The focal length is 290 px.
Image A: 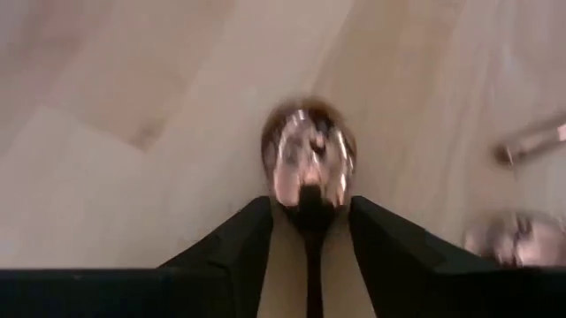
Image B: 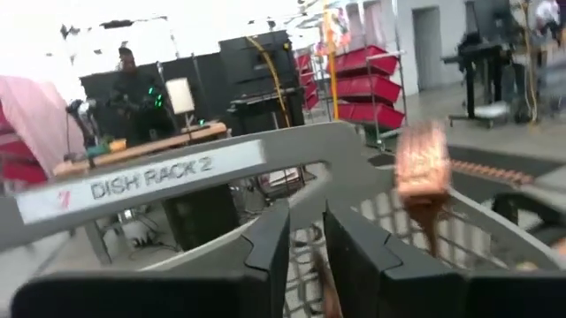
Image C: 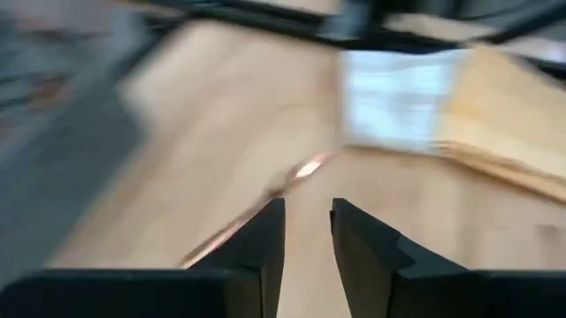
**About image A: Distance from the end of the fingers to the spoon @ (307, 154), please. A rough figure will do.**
approx. 1 inch

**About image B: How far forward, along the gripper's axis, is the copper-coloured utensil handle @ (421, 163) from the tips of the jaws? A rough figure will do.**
approx. 2 inches

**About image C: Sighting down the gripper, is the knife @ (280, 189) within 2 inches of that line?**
no

